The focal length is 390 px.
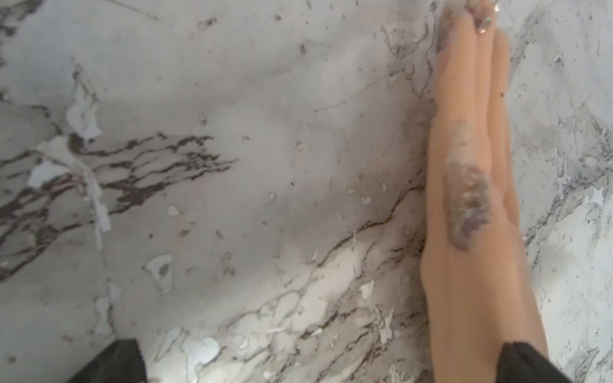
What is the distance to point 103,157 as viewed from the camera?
9.0 centimetres

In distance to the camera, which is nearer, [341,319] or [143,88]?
[143,88]

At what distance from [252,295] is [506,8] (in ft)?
0.546

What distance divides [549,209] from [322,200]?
0.532 feet

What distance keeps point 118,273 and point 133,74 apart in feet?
0.146

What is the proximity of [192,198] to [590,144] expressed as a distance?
258 millimetres

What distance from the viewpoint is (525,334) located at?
0.387ft

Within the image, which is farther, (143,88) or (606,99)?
(606,99)

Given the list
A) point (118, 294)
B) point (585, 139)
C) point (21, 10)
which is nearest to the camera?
point (21, 10)

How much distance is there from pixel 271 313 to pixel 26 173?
73mm

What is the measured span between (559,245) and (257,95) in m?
0.213

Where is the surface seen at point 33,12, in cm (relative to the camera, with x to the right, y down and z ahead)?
(-5.7, -3.5, 7.8)

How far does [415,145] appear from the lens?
0.491 feet

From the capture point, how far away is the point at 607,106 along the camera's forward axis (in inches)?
10.05

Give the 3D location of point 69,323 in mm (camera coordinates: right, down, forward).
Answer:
(-53, 27, 92)

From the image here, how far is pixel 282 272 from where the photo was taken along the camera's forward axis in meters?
0.123

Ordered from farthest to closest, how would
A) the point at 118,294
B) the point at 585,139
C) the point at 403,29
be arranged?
the point at 585,139
the point at 403,29
the point at 118,294

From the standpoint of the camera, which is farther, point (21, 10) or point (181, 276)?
point (181, 276)

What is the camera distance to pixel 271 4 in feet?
0.352

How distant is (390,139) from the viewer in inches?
5.57

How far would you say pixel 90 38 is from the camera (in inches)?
3.33

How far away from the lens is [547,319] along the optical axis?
0.233 metres

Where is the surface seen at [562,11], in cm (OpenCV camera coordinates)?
(14.5, -9.6, 20.6)
